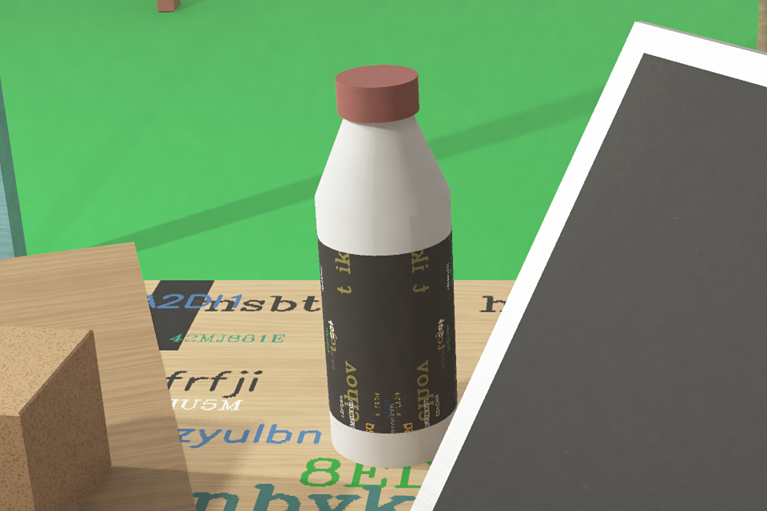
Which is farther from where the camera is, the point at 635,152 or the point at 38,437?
the point at 38,437

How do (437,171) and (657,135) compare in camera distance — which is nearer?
(657,135)

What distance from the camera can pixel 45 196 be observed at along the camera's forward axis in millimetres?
2689

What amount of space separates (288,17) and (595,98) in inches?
42.58

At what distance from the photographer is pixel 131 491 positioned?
566 mm

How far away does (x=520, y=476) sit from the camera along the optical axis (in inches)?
16.31

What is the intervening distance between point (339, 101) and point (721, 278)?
19.4 cm

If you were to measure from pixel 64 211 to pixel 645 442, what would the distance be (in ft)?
7.597

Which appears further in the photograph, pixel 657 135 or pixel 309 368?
pixel 309 368

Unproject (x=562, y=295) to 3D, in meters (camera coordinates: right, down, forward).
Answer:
(0.050, 0.011, 0.423)

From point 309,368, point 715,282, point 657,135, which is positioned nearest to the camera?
point 715,282

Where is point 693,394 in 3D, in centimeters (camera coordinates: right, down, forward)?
(7.9, 3.5, 37.9)

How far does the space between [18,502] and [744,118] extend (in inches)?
11.02

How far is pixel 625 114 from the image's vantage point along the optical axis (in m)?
0.426

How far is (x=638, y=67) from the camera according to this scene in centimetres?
42.7

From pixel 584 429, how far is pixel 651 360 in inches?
1.07

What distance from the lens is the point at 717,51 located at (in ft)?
1.338

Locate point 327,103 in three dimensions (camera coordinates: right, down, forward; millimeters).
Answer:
(-117, -320, 3143)

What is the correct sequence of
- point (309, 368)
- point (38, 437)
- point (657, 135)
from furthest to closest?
point (309, 368)
point (38, 437)
point (657, 135)

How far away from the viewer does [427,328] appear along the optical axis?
555 millimetres

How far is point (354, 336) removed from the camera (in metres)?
0.556

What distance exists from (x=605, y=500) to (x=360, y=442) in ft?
0.640

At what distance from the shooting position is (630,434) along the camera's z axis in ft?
1.279
